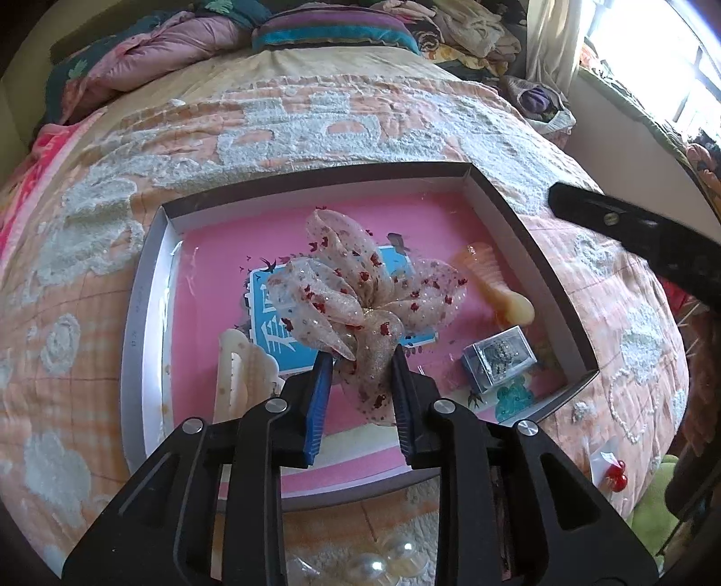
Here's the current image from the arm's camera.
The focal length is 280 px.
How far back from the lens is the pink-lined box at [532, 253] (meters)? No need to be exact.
approximately 0.20 meters
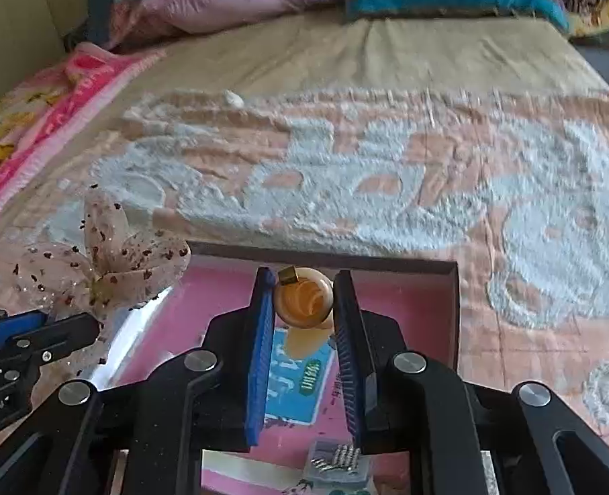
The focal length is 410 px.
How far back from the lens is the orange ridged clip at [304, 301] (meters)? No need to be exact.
approximately 0.12 meters
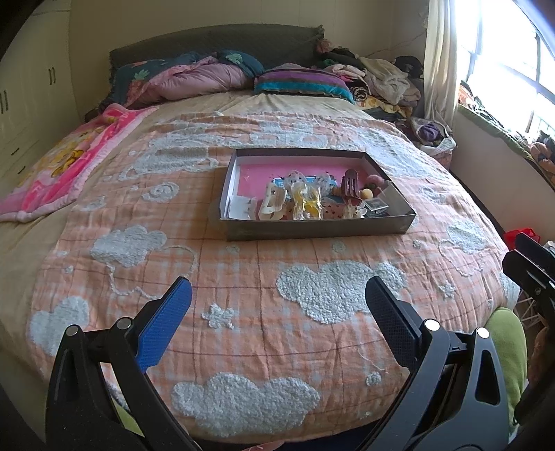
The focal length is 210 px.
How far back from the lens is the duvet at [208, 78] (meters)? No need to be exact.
approximately 1.05 meters
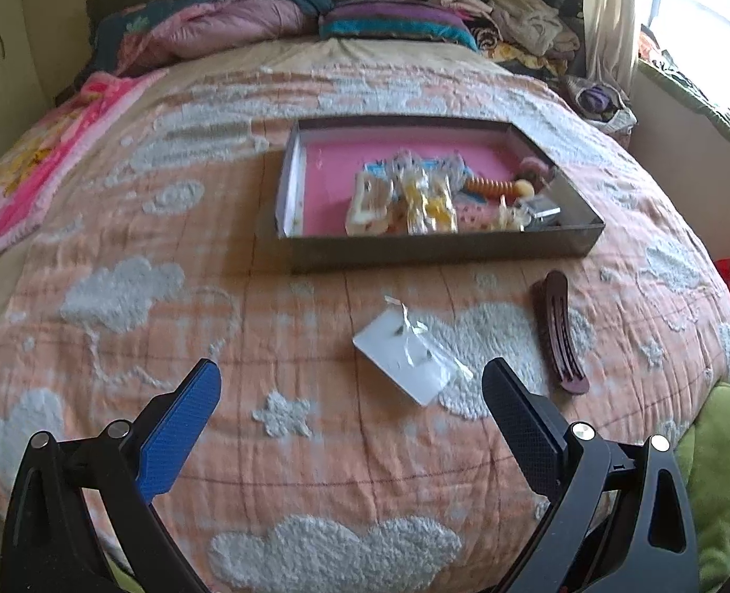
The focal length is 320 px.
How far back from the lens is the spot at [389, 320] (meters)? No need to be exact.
approximately 0.22 meters
